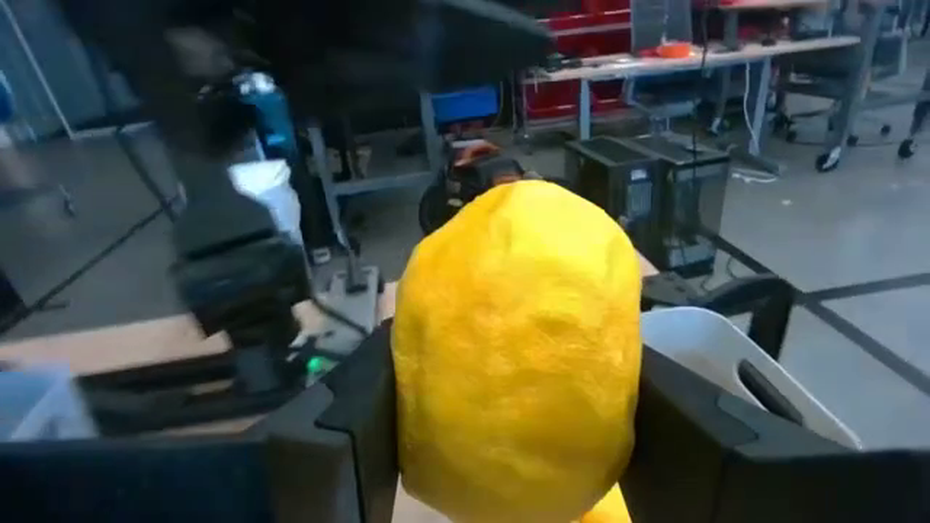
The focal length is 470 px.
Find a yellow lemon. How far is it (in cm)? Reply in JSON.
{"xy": [516, 342], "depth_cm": 7.1}
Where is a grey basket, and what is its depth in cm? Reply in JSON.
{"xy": [756, 381], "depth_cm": 27.5}
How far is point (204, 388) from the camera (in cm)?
41.0
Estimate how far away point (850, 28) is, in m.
2.767
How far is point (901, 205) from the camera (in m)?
2.380
